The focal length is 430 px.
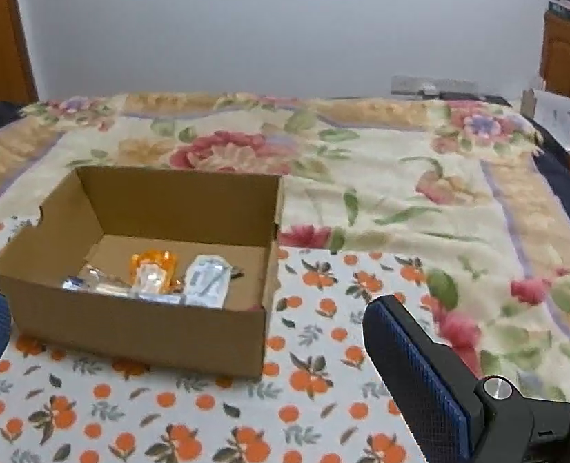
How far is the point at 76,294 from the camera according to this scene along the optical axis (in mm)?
382

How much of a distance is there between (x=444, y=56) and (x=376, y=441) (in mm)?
1770

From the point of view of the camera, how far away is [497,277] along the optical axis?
1.951 ft

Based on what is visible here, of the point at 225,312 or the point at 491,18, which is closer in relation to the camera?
the point at 225,312

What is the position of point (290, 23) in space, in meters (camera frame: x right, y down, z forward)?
(0.056, -0.889, 1.688)

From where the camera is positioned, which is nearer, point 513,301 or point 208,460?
point 208,460

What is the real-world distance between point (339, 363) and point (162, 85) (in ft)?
5.792

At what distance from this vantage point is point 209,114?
106.4cm

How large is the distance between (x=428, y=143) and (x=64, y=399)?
2.931ft

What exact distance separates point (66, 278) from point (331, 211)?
0.454 m

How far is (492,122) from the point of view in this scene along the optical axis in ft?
3.312

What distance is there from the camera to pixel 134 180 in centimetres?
57.6

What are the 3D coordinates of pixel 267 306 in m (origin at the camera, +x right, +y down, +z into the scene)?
(-0.015, 0.069, 0.390)

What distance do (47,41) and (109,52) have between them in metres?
0.359

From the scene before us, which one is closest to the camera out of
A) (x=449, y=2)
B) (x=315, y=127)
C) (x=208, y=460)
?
(x=208, y=460)

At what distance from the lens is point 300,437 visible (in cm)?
40.4

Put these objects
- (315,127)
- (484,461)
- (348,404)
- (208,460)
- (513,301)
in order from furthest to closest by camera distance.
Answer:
1. (315,127)
2. (513,301)
3. (348,404)
4. (208,460)
5. (484,461)

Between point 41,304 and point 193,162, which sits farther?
point 193,162

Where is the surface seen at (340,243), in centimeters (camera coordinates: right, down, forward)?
(8.9, 2.1, 67.6)

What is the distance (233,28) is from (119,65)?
60.1 cm

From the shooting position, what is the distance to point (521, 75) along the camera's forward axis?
173.4cm

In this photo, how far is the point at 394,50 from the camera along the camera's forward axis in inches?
68.34

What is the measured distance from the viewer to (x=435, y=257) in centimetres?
64.9
